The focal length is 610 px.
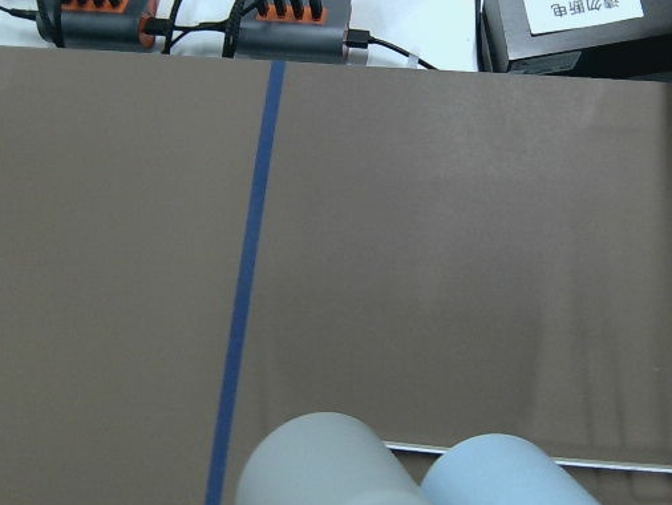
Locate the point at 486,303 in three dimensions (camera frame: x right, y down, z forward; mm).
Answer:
(92, 31, 371)

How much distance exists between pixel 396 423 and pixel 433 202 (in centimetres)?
13.6

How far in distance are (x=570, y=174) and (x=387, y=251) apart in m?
0.124

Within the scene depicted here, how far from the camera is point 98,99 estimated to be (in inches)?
16.86

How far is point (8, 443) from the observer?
0.401 metres

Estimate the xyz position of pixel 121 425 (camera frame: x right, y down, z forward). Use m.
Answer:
(-0.133, 0.107, 0.392)

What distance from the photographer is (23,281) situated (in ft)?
1.365

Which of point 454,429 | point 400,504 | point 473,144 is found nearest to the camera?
point 400,504

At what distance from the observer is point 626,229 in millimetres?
365

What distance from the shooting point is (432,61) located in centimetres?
50.3

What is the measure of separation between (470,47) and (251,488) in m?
0.387

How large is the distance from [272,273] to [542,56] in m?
0.243

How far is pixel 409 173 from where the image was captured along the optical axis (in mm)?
389

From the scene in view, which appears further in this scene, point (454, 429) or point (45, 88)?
point (45, 88)

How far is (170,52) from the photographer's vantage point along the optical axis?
53.1cm

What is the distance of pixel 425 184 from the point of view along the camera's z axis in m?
0.387

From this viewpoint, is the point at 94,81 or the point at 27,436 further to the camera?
the point at 94,81

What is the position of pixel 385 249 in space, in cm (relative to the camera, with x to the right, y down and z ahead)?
(3.1, -0.2, 38.4)

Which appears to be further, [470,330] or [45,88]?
[45,88]

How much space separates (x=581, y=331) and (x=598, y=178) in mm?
95

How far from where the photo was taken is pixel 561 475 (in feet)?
0.800

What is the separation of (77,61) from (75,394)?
22.6cm

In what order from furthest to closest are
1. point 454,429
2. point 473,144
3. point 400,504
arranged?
point 473,144, point 454,429, point 400,504
